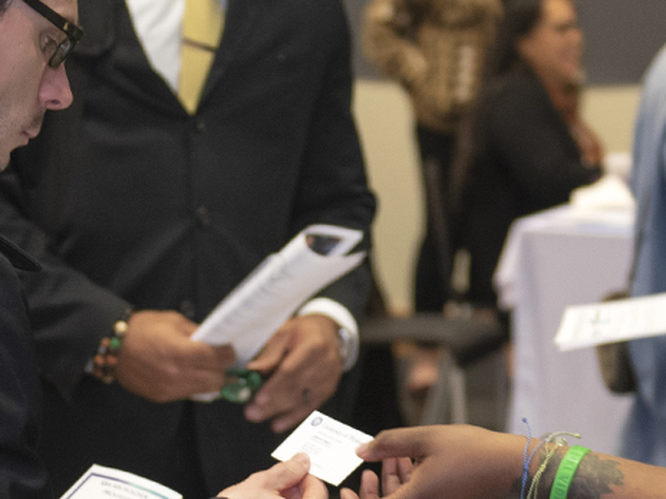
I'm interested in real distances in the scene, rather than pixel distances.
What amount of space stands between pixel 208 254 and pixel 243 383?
0.23 meters

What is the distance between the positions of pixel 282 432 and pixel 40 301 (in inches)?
16.7

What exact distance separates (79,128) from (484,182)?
152 inches

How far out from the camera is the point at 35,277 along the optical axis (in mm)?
2111

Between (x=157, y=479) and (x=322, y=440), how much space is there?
2.81 feet

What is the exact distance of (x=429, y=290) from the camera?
645 cm

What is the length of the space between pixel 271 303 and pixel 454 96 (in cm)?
463

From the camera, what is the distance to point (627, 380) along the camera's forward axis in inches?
136

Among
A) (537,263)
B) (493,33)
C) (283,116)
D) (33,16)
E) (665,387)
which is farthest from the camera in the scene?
(493,33)

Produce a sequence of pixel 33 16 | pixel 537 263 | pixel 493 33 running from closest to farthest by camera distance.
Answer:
pixel 33 16, pixel 537 263, pixel 493 33

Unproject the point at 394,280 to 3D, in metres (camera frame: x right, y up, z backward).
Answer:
(0.31, -0.16, -8.13)

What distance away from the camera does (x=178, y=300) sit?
2.30 metres

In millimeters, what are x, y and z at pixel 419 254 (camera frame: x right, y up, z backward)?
(351, -20, -6496)

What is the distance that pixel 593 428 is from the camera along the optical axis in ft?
15.3

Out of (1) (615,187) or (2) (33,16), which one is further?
(1) (615,187)

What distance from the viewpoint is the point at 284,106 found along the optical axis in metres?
2.37

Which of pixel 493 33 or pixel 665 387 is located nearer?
pixel 665 387

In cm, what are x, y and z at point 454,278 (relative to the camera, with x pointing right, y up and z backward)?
(48, -12, -632)

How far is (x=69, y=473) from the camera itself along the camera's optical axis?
2.27 m

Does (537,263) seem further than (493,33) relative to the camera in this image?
No

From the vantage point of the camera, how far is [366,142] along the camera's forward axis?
772cm

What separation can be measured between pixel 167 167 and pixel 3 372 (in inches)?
47.2

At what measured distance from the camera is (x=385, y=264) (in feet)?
26.5
